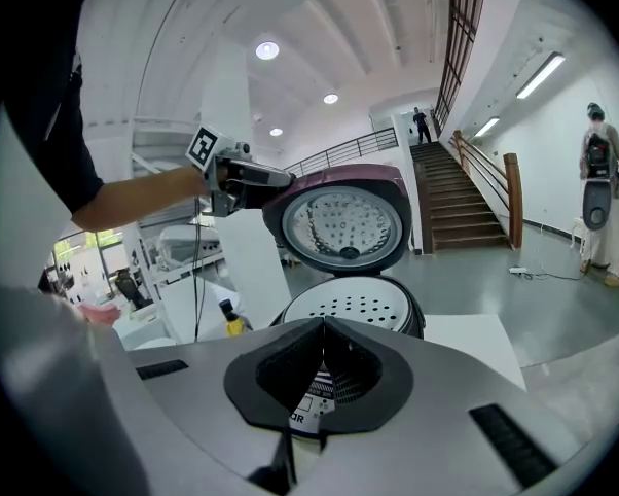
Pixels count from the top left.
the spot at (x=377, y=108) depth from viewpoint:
4.64m
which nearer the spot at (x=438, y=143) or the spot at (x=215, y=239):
The spot at (x=215, y=239)
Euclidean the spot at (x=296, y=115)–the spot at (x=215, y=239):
7.64m
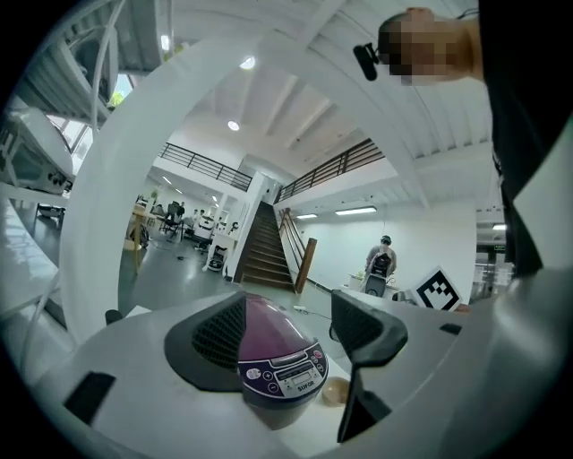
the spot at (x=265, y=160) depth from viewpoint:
6.68m
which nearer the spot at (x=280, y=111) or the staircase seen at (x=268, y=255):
The staircase seen at (x=268, y=255)
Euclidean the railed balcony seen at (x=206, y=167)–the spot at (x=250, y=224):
4.98m
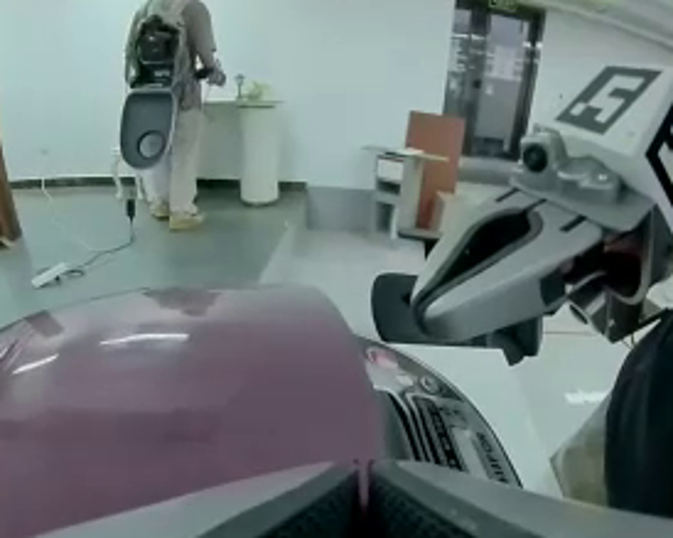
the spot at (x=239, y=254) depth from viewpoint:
2.04m
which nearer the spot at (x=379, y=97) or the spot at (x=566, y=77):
The spot at (x=379, y=97)
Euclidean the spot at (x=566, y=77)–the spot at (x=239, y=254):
4.71m
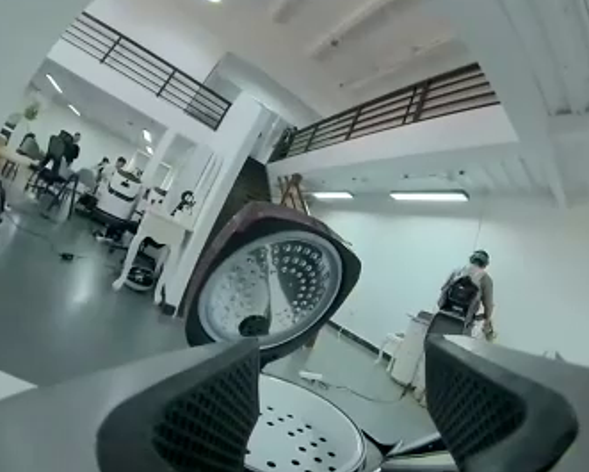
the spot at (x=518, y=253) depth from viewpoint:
2.34m
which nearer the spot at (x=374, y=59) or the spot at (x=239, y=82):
The spot at (x=374, y=59)
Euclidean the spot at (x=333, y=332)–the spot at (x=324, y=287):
3.91m
